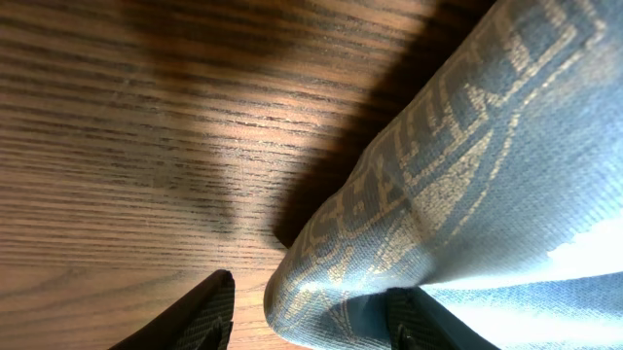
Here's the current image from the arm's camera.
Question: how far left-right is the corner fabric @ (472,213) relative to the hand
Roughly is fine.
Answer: Compared with the fingertips, the corner fabric @ (472,213) sits off to the side by 4 centimeters right.

